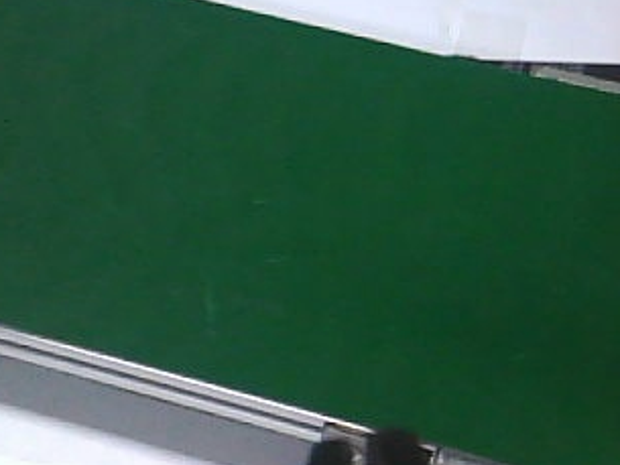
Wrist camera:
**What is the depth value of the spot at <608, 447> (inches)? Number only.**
11.3

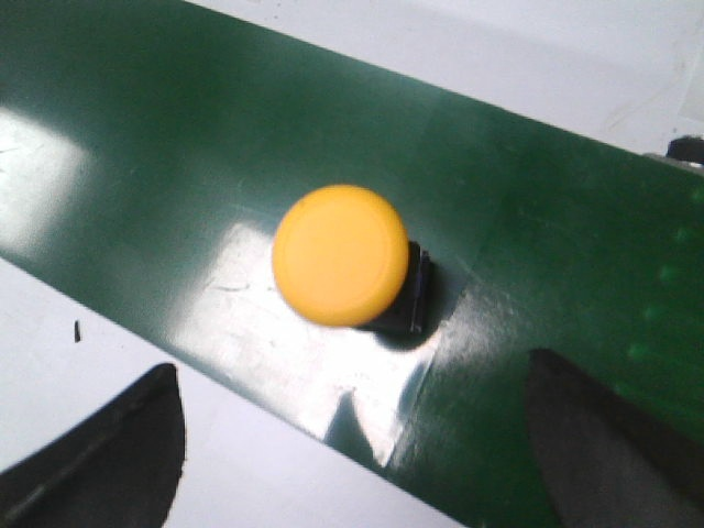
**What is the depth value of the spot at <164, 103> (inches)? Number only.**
10.1

